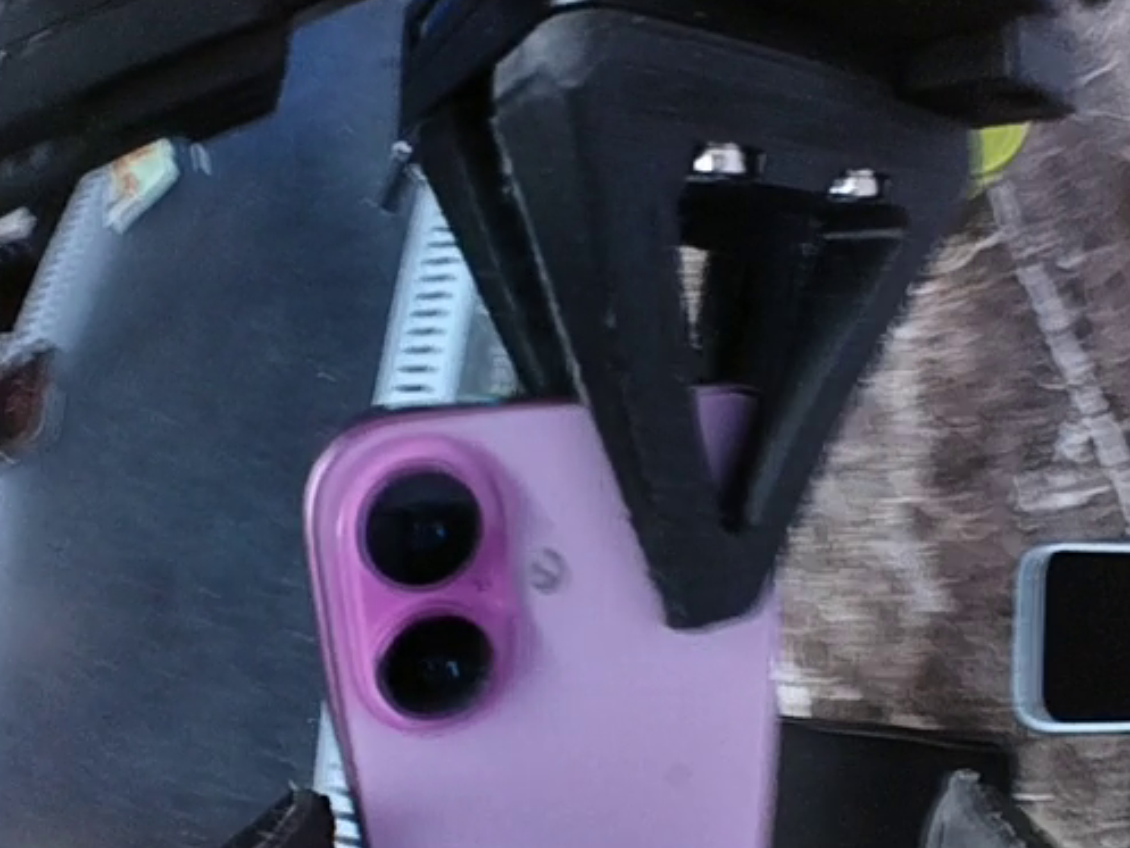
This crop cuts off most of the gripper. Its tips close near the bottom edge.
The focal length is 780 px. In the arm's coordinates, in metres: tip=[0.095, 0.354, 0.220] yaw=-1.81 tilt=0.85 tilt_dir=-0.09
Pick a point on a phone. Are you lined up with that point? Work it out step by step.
Phone: at (558, 755)
Going straight down, the gripper lands at: (657, 829)
Offset right in the image ~ -0.012 m
Offset up in the image ~ 0.011 m
Image right, in the arm's axes = (cos(yaw), sin(yaw)) = (cos(-1.81), sin(-1.81)) = (-0.237, -0.972)
Image up, in the arm's axes = (-sin(yaw), cos(yaw)) = (0.972, -0.237)
Move = offset right * image right + offset up * image up = -0.012 * (-0.237, -0.972) + 0.011 * (0.972, -0.237) = (0.014, 0.009) m
Goal = tip + move = (0.095, 0.354) + (0.014, 0.009) = (0.109, 0.363) m
Distance to move = sqrt(0.014**2 + 0.009**2) = 0.017 m
Lined up (within 0.02 m)? 0.017 < 0.02, so yes
